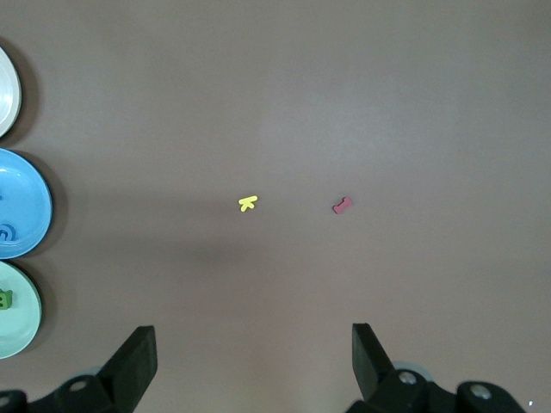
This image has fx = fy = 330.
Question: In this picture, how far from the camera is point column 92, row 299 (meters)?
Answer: Depth: 0.625 meters.

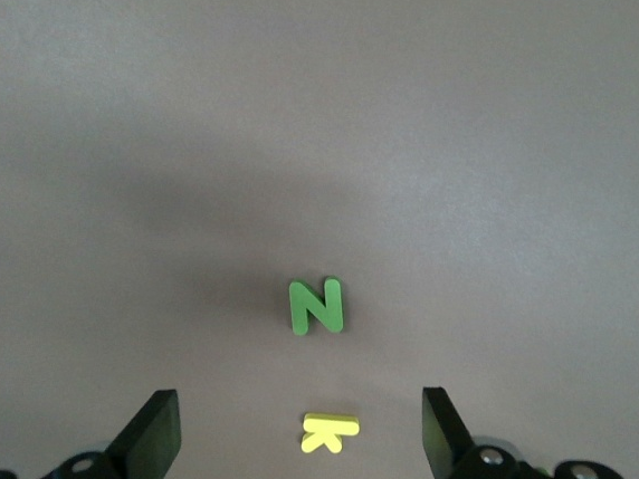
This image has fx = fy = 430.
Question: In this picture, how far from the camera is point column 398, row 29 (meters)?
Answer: Depth: 0.236 meters.

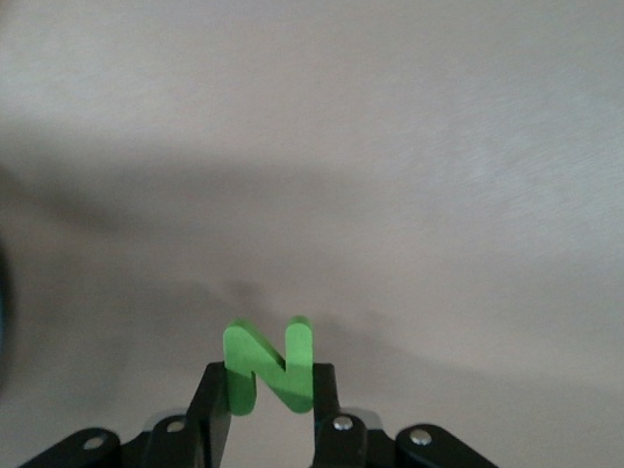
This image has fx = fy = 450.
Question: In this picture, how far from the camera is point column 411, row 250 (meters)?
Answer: Depth: 0.199 meters.

